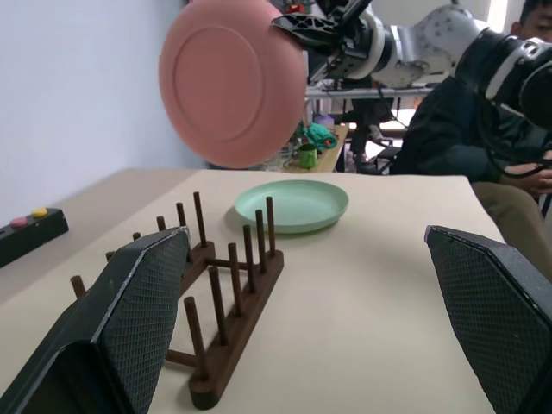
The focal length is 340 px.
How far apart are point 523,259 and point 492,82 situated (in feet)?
1.035

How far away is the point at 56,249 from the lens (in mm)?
495

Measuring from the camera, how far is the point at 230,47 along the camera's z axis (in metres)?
0.316

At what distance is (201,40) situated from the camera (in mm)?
320

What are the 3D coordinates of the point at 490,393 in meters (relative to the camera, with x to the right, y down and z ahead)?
(0.047, 0.041, 0.074)

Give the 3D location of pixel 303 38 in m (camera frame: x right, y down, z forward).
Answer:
(0.026, -0.163, 0.322)

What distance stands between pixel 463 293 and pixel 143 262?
7.6cm

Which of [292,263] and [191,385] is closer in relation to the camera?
[191,385]

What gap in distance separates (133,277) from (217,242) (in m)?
0.407

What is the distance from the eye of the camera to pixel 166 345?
0.081 m

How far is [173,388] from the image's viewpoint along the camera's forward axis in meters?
0.270

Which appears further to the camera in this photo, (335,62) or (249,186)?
(249,186)

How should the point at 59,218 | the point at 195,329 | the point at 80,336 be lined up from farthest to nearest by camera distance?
the point at 59,218, the point at 195,329, the point at 80,336

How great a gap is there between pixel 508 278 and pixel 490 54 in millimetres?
336

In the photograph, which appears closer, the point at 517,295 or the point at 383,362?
the point at 517,295

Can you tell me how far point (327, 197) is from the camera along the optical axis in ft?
1.908

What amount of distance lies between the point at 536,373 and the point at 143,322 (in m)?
0.077

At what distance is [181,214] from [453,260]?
13.46 inches

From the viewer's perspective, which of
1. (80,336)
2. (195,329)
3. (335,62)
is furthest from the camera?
(335,62)

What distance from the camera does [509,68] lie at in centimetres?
30.7

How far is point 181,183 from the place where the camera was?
2.388 ft

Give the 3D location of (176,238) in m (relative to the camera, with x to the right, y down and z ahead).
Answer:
(-0.027, 0.008, 0.093)

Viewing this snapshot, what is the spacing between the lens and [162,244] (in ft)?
0.276
